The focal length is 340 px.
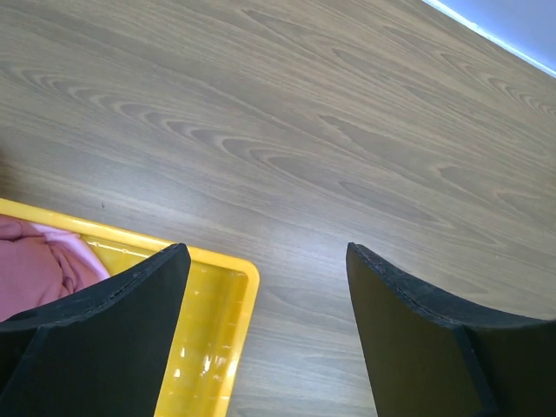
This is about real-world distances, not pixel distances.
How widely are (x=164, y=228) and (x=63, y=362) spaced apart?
0.309 meters

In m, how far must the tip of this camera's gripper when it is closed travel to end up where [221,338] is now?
0.230

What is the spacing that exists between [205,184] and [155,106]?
101 mm

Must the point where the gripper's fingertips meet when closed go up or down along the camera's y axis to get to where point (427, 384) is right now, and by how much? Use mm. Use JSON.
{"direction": "down", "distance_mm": 20}

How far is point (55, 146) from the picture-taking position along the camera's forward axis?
33.9cm

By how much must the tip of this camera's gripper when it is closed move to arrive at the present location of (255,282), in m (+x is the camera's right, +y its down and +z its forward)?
(-0.018, 0.050, 0.175)

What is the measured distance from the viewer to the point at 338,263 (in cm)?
41.7

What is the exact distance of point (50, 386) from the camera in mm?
63

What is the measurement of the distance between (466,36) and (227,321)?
1.745 feet

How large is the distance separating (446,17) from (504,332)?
591 millimetres

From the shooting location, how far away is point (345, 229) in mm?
424

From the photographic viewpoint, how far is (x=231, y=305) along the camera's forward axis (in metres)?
0.345

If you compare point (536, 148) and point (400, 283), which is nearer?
point (400, 283)

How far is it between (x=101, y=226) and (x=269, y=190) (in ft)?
0.601

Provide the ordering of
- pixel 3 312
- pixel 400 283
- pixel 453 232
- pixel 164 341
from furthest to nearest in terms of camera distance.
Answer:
pixel 453 232, pixel 3 312, pixel 164 341, pixel 400 283

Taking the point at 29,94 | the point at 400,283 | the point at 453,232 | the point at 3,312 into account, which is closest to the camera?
the point at 400,283

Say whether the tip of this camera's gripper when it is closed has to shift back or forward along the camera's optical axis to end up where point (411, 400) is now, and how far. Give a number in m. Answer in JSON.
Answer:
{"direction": "back", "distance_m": 0.069}

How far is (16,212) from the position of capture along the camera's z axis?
272 millimetres

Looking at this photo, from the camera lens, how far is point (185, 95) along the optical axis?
0.381 metres

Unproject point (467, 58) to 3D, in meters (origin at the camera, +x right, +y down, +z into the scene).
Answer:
(0.283, -0.233, 0.507)

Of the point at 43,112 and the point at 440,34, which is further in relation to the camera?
the point at 440,34

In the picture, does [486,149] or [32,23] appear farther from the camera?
[486,149]

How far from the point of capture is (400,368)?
8.6cm

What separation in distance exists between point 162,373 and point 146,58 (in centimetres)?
35.7

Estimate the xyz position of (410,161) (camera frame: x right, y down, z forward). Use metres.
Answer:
(0.177, -0.071, 0.461)

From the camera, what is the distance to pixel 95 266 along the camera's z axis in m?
0.325

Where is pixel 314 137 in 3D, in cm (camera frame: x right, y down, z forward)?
(4.2, -9.4, 42.3)
